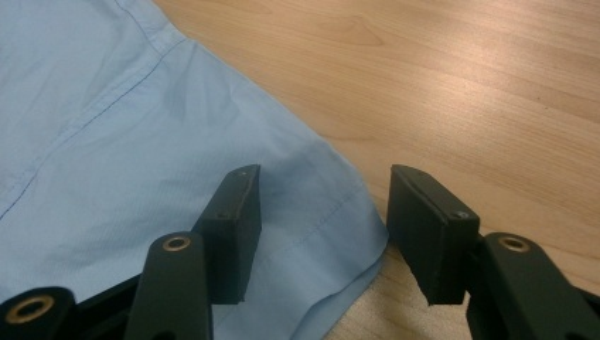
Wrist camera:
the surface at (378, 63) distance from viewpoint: 15.5 centimetres
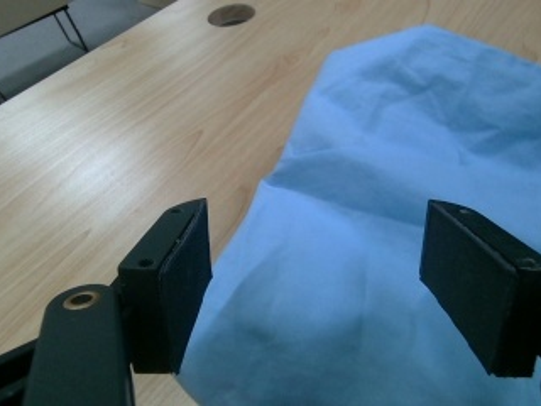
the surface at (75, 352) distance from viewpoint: 5.5 centimetres
